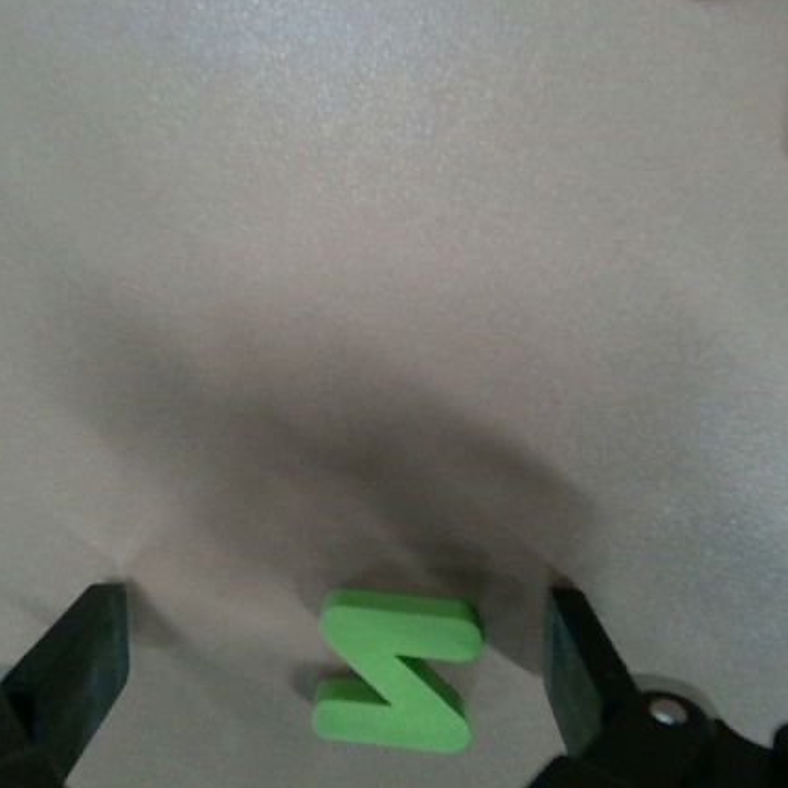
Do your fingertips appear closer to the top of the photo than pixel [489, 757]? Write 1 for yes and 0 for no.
1
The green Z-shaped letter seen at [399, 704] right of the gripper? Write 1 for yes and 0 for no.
1
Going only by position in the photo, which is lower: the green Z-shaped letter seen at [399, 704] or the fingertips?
the green Z-shaped letter seen at [399, 704]
